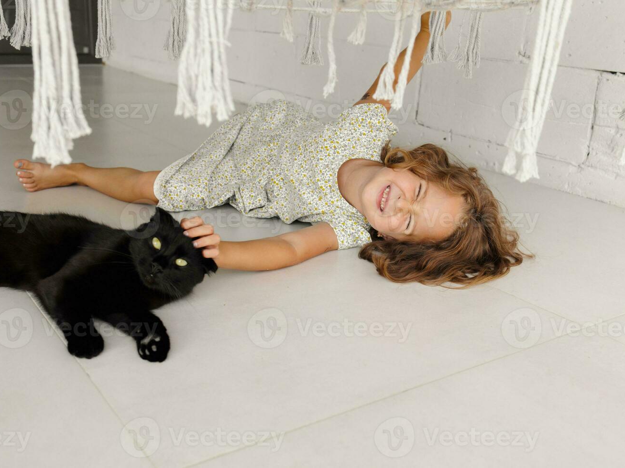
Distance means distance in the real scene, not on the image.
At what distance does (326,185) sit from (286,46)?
5.93 ft

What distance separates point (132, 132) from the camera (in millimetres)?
2459

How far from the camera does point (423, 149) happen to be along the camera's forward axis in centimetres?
154

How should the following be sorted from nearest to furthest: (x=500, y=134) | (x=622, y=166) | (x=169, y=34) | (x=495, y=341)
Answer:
(x=495, y=341) < (x=169, y=34) < (x=622, y=166) < (x=500, y=134)

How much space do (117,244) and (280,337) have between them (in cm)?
36

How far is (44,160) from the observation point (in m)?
1.93

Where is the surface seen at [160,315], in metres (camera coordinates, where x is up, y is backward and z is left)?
(-0.15, -1.02, 0.28)

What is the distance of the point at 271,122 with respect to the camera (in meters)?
1.77

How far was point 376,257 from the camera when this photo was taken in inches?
51.9

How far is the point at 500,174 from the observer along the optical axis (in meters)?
2.20

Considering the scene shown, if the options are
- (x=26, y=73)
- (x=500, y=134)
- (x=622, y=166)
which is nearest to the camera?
(x=622, y=166)

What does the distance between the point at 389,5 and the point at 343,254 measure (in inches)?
23.3

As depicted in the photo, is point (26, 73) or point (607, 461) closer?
point (607, 461)

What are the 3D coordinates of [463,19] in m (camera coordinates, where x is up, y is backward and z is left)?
(0.85, -2.18, -0.60)

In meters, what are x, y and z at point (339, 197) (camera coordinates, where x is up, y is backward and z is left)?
(0.10, -1.48, -0.07)

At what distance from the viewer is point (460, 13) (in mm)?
2189

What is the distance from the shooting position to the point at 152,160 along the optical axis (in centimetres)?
204

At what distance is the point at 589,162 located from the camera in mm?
1938

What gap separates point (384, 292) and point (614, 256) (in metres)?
0.69

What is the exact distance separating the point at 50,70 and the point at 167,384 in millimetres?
471

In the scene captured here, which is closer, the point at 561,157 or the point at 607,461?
the point at 607,461

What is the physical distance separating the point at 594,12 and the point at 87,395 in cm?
191

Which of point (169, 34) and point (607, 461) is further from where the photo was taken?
point (169, 34)
